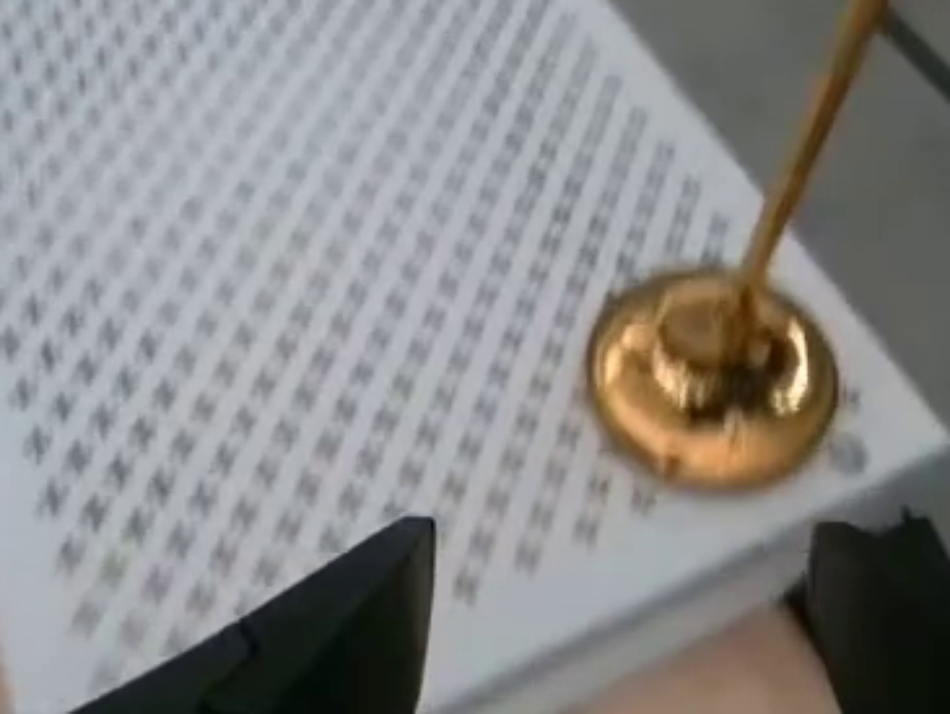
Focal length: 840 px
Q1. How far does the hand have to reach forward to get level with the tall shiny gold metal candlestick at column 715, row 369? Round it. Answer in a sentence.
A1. Counting only the direction the gripper points, the tall shiny gold metal candlestick at column 715, row 369 is ahead of the jaw tips by 10 centimetres.

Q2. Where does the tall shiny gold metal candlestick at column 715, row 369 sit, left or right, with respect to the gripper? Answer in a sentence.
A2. With the gripper as reference, the tall shiny gold metal candlestick at column 715, row 369 sits to the right.

